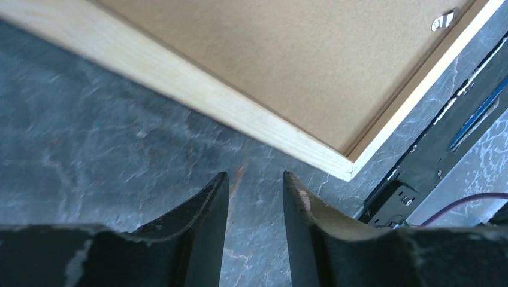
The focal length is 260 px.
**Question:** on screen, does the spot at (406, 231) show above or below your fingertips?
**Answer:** below

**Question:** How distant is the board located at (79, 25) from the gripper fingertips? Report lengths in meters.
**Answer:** 0.104

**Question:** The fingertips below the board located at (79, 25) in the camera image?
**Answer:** yes

